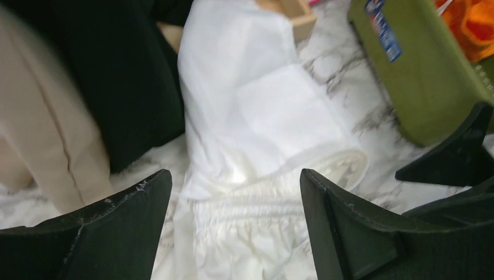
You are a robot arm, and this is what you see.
Question: To center the gripper on the white fabric at (264, 130), go left or right? Reply in plain English.
Answer: For the white fabric at (264, 130), it's right.

Question: How far is the white fabric at (264, 130) in front of your fingers, counting only the direction they point? Reply in plain English.
Answer: 0.206 m or so.

